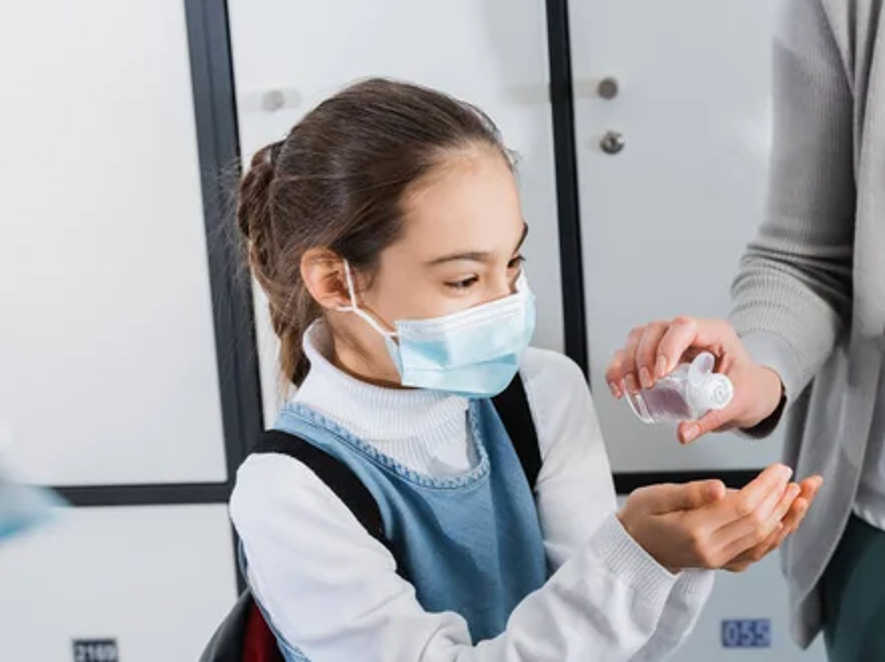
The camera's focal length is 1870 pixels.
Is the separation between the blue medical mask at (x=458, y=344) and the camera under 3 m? Yes
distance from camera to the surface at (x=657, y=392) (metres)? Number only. 1.18
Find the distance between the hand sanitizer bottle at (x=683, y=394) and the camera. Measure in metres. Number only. 1.18
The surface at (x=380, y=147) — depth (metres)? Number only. 1.25
